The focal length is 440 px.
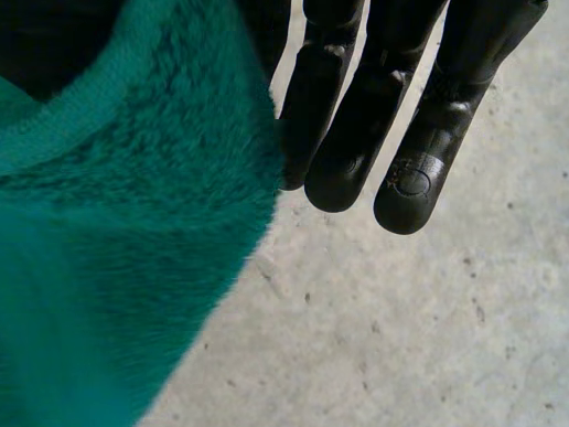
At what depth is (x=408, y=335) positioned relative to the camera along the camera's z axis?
0.63 meters

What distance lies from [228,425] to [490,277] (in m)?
0.45

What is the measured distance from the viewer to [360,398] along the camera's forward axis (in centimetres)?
59.8

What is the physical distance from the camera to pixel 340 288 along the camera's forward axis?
0.62 metres

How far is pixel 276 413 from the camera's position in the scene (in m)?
0.57

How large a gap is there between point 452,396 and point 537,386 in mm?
147

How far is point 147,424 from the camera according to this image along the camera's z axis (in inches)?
20.63

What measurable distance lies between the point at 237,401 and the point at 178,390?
78mm

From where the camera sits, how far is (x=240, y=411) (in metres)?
0.56

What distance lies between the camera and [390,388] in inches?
24.08

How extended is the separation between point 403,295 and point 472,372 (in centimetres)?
15.5

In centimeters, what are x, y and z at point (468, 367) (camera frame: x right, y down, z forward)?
(27.2, 22.9, 64.6)

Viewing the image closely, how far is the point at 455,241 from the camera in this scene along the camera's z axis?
2.249 feet

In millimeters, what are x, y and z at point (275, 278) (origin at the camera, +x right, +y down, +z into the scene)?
(-13, 90, 603)

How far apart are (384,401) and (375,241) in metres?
0.23

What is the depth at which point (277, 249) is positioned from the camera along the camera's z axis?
61.3 centimetres

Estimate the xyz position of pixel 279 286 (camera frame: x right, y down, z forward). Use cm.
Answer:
(-0.7, 10.1, 60.2)

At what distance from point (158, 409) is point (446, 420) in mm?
403
